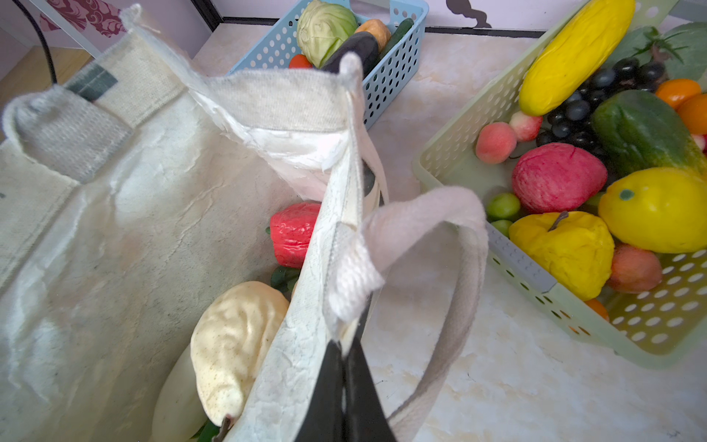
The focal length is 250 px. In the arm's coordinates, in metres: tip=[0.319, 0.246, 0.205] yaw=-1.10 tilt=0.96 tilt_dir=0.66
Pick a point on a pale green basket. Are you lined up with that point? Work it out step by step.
Pale green basket: pixel (452, 164)
Spot straight below the gripper: (389, 346)
Offset right in the image ≈ 0.095 m
Offset up in the image ≈ 0.183 m
Image right, in the arm's axes = (cos(yaw), sin(yaw)) = (cos(-1.10), sin(-1.10)) = (0.454, -0.891)
Image up, in the arm's axes = (-sin(yaw), cos(yaw)) = (0.891, 0.454)
Move = offset right * image right + offset up * image up = 0.095 * (0.454, -0.891) + 0.183 * (0.891, 0.454) = (0.206, -0.002) m
Target = tip + move = (0.319, 0.246) + (0.206, -0.002) = (0.525, 0.244) m
Distance to move = sqrt(0.206^2 + (-0.002)^2) = 0.206 m
Lined up (within 0.02 m)? 0.206 >= 0.02, so no
